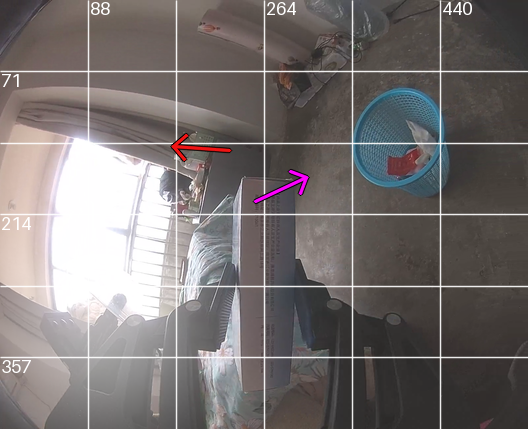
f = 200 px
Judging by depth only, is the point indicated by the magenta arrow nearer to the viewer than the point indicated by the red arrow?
Yes.

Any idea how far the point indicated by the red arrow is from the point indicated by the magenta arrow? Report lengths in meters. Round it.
1.0

